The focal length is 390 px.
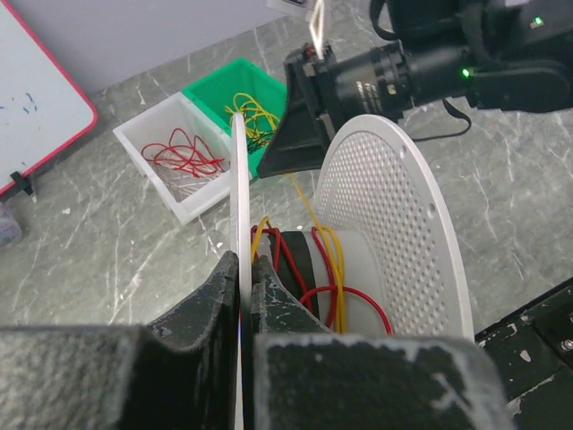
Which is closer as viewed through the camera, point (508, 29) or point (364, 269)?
point (364, 269)

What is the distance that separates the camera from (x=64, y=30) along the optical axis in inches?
25.57

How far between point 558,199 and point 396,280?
1.611ft

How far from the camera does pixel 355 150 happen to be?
0.662ft

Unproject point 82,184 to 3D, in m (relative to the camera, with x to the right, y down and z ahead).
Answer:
(-0.332, -0.049, 0.611)

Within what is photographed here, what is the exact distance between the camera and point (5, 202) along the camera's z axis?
0.604m

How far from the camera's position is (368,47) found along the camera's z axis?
29.27 inches

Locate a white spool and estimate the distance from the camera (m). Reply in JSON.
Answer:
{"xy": [389, 196], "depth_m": 0.166}

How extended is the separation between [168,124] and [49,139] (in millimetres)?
197

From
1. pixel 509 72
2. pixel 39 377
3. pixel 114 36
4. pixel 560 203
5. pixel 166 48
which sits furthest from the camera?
pixel 166 48

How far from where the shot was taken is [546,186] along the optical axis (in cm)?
54.1

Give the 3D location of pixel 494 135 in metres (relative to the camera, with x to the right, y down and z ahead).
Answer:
(0.314, -0.120, 0.598)

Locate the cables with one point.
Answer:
(333, 269)

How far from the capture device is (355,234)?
191 mm

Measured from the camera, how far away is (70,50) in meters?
0.676

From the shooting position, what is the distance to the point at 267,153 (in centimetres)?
37.4

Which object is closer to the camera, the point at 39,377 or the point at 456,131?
the point at 39,377

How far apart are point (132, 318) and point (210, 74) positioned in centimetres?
38.6

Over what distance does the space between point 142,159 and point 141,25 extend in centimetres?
34.0
